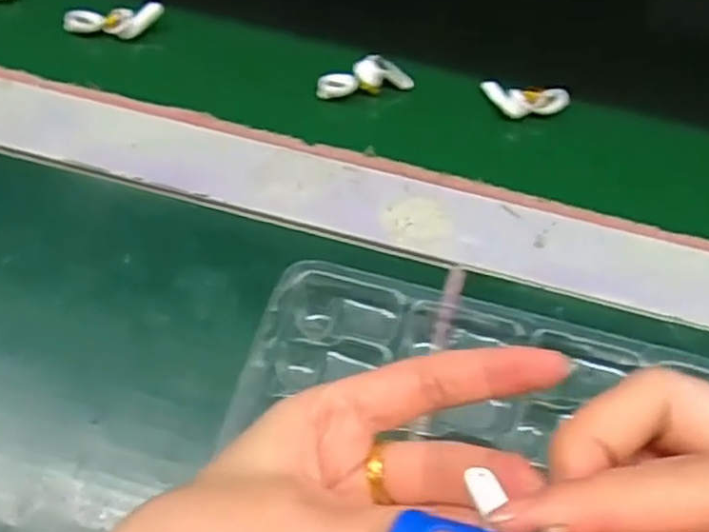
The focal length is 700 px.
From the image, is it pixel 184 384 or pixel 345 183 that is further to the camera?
pixel 345 183

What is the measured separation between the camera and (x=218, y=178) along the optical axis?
1.125 ft

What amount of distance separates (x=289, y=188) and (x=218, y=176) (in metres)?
0.036

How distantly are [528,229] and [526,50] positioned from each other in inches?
29.87

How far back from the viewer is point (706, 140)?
487 millimetres

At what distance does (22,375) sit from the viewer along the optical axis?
0.296 m

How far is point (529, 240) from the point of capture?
0.328 meters

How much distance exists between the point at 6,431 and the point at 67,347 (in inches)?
1.59

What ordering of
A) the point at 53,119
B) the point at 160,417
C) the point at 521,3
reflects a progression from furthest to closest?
the point at 521,3
the point at 53,119
the point at 160,417

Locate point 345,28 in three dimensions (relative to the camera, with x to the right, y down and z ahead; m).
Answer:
(-0.009, -0.254, 0.746)

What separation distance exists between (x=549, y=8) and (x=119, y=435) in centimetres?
90.2

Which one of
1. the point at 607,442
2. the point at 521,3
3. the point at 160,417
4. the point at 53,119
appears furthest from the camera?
the point at 521,3

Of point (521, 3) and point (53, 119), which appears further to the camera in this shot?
point (521, 3)

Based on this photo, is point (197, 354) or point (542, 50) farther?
point (542, 50)

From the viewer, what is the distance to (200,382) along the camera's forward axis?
29.3cm

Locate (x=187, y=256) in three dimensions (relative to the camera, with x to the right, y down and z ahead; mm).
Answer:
(-76, -4, 320)

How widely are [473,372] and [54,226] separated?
0.220m

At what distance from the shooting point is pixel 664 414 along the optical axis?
165mm

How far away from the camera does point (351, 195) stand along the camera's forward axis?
34.2 cm

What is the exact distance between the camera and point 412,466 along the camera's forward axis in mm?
197

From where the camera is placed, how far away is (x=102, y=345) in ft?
0.988

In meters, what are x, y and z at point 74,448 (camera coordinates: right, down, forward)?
(-0.112, 0.073, 0.280)

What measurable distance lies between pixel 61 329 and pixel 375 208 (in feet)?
0.498
